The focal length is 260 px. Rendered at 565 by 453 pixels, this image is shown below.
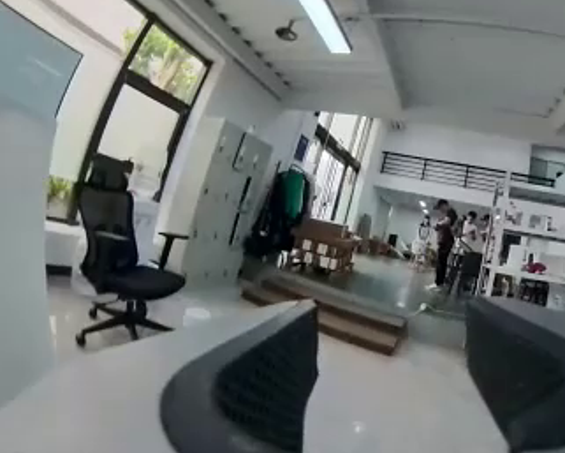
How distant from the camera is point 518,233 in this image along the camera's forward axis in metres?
1.84

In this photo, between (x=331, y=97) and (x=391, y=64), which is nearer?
(x=391, y=64)

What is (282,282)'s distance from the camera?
346.8 cm

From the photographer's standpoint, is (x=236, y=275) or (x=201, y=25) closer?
(x=201, y=25)

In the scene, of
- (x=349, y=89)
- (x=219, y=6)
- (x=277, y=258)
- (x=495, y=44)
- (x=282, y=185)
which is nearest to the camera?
(x=495, y=44)

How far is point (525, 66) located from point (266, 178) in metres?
3.34

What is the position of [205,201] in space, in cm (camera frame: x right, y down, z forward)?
(-81.5, -24.2, 293.4)

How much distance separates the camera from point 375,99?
120.87 inches

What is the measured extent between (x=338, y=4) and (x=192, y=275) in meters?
3.01

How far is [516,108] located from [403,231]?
323.7 cm

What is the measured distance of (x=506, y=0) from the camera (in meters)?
0.93

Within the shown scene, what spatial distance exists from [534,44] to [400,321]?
303.5 cm

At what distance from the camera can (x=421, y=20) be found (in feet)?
4.97

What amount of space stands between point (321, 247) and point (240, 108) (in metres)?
2.23

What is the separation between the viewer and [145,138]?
2927 millimetres

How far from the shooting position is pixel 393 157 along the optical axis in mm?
4883

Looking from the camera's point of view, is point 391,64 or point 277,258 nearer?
point 391,64

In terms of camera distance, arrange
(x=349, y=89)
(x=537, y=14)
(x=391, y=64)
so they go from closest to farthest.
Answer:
(x=537, y=14)
(x=391, y=64)
(x=349, y=89)

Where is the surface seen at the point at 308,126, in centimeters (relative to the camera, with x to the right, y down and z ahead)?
(40.9, -180.5, 465.1)

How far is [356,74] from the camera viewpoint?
2.79m

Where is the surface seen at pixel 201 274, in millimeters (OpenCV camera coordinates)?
(-898, 527, 3133)

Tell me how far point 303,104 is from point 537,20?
3219mm

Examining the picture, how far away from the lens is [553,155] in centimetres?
331.0
